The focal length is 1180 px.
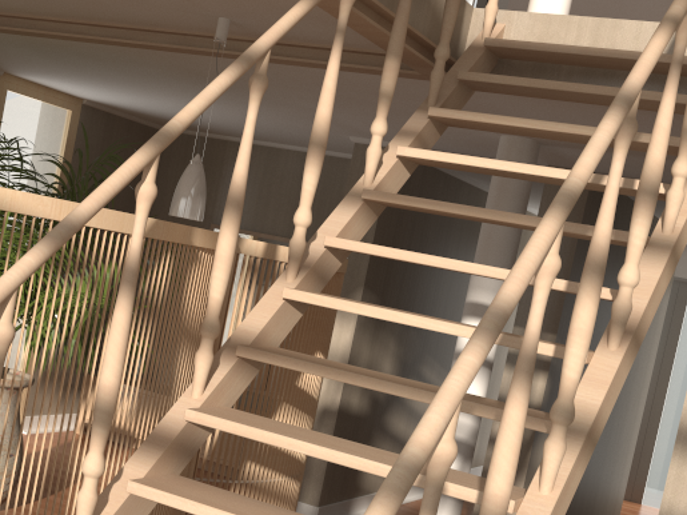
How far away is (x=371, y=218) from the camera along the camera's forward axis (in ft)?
12.6

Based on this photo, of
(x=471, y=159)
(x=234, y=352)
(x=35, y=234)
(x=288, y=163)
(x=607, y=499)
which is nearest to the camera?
(x=234, y=352)

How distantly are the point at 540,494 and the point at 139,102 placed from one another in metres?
5.51

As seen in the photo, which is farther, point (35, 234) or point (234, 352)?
point (35, 234)

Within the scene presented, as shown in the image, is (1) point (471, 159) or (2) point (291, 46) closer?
(1) point (471, 159)

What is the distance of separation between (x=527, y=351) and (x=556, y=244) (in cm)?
21

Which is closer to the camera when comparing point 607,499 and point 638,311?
point 638,311

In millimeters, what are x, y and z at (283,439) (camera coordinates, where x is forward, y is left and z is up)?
(2853, 145, -442)

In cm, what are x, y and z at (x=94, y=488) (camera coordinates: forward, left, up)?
(267, 58, -53)

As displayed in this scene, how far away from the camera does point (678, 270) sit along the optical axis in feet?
36.6

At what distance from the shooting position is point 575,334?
269 cm

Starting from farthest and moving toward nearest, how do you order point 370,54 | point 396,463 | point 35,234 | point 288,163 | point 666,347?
point 666,347, point 288,163, point 35,234, point 370,54, point 396,463

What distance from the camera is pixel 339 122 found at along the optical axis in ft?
22.1

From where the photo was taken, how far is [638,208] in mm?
3080

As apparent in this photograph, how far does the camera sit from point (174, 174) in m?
9.13

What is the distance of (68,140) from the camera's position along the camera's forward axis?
8146mm

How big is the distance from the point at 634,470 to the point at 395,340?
4.18 m

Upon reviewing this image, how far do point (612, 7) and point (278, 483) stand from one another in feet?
17.4

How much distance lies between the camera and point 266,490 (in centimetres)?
392

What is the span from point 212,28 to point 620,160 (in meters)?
2.65

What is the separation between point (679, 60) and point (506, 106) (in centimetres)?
201

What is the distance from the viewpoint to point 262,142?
881 cm

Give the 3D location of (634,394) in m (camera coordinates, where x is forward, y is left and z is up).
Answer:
(9.61, -2.29, -1.09)
